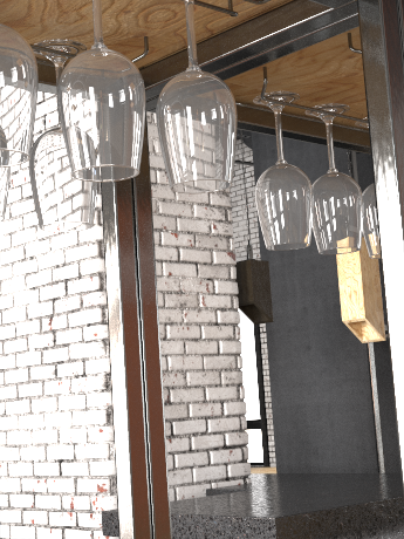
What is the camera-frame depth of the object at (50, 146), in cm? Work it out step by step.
Opposite edges: (51, 39), (69, 224)
True span across the view ≈ 27.0 cm
Span in the image = √((69 − 51)² + (224 − 39)²) = 186 px
Focal length ≈ 1040 px
Depth = focal length × true span ÷ span in the image = 1040 × 27.0 ÷ 186 = 151.0 cm
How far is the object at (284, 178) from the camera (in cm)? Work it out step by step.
Opposite edges: (282, 91), (284, 250)
True span across the view ≈ 27.9 cm
Span in the image = √((284 − 282)² + (250 − 91)²) = 159 px
Depth = focal length × true span ÷ span in the image = 1040 × 27.9 ÷ 159 = 182.5 cm
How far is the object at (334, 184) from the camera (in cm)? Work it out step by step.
Opposite edges: (331, 103), (338, 254)
True span across the view ≈ 27.7 cm
Span in the image = √((338 − 331)² + (254 − 103)²) = 151 px
Depth = focal length × true span ÷ span in the image = 1040 × 27.7 ÷ 151 = 190.8 cm
